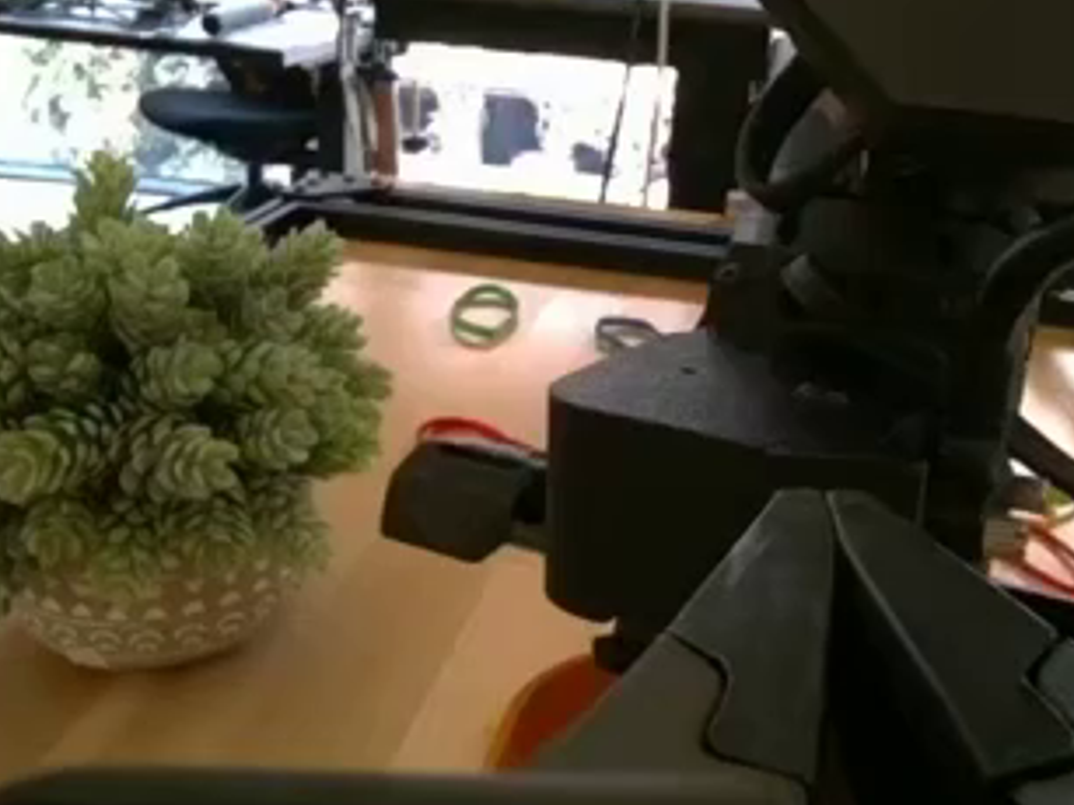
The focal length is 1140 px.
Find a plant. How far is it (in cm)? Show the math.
Position in the image: (124, 397)
Endpoints: (49, 228), (115, 593)
Apparent size = sqrt((115 - 49)^2 + (593 - 228)^2) = 371 px
Actual size: about 10.2 cm
Distance = focal length * actual size / apparent size = 1140 * 10.2 / 371 = 31.3 cm
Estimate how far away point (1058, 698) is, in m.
0.066
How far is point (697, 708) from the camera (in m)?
0.064
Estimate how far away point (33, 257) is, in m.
0.308
